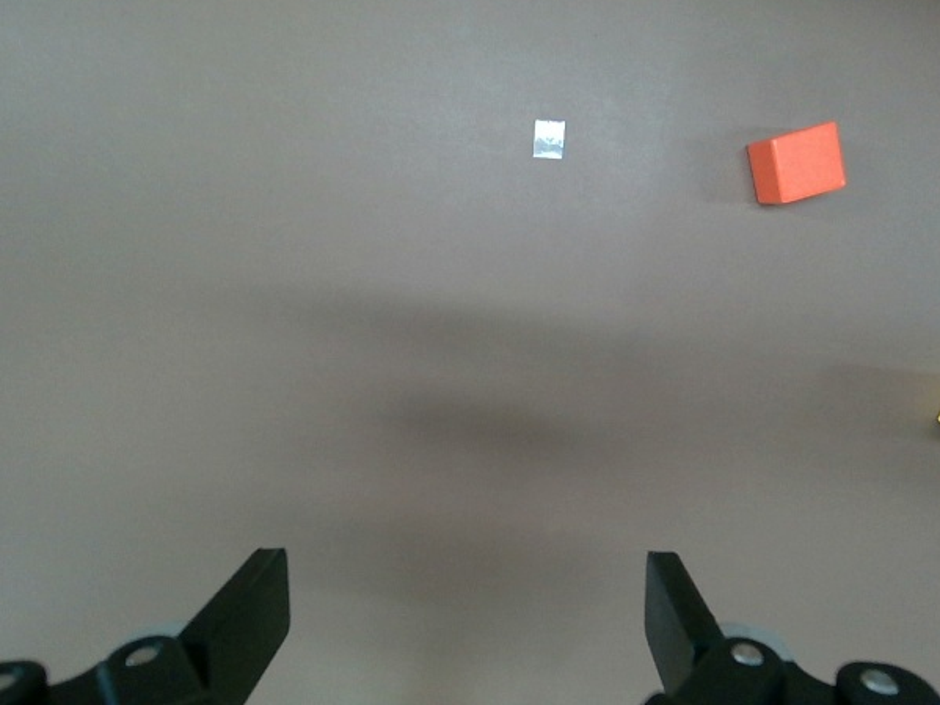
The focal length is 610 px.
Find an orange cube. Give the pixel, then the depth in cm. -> x=797, y=165, 45.1 cm
